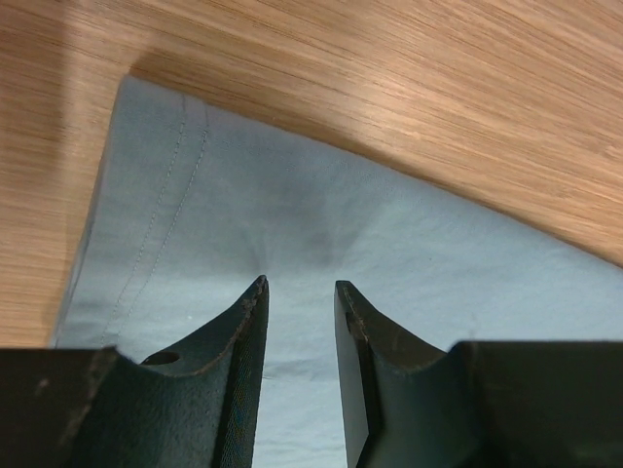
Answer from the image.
- 3D dist the surface at (331, 214) to the surface at (222, 109): 2.2 inches
- the surface at (286, 386) range from camera: 9.0 inches
- sensor-to-surface at (238, 376) distance: 3.0 inches
- the surface at (222, 109) depth (from camera): 4.7 inches
- the surface at (232, 129) z-depth: 4.7 inches
- the surface at (455, 110) camera range: 5.3 inches
